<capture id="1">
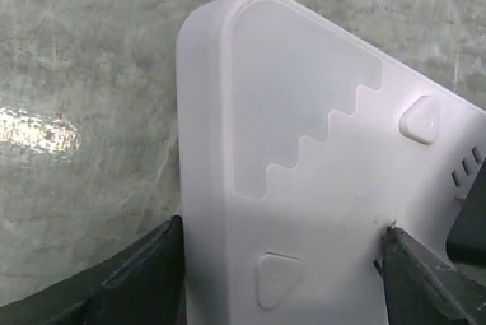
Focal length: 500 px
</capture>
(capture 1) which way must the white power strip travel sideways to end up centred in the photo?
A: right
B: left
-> B
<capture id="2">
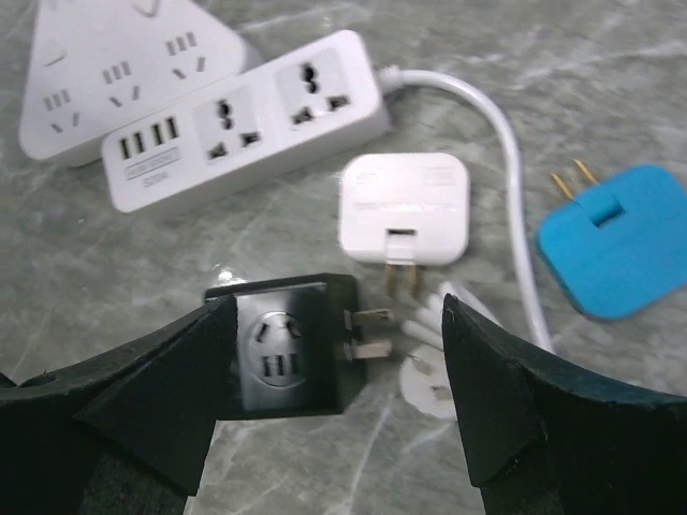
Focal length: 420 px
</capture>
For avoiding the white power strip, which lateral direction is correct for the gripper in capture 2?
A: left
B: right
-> B
